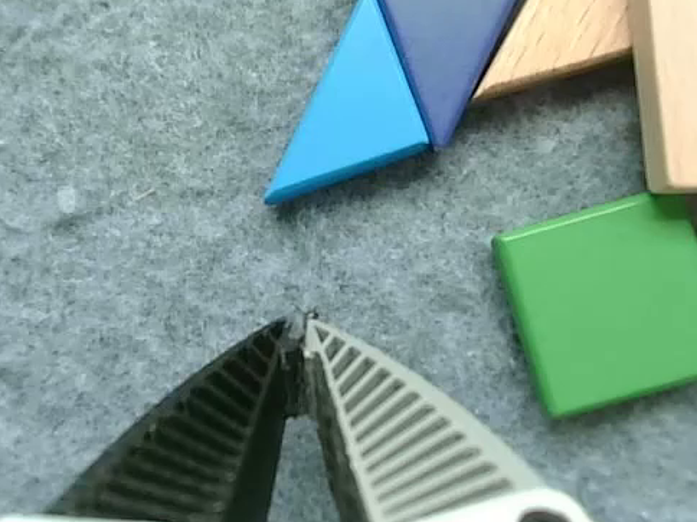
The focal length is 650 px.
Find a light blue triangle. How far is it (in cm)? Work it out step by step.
Position in the image: (354, 110)
Edges: (314, 92), (425, 145)
Size in the image = sqrt((425 - 314)^2 + (145 - 92)^2) = 123 px
Actual size: about 2.4 cm
Depth = focal length * actual size / size in the image = 650 * 2.4 / 123 = 12.7 cm
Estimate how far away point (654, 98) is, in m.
0.121
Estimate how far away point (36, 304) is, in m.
0.140
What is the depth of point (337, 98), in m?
0.126
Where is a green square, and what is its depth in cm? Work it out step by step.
Position in the image: (612, 301)
Edges: (586, 210), (642, 395)
Size in the image = sqrt((642 - 586)^2 + (395 - 210)^2) = 193 px
Actual size: about 3.4 cm
Depth = focal length * actual size / size in the image = 650 * 3.4 / 193 = 11.5 cm
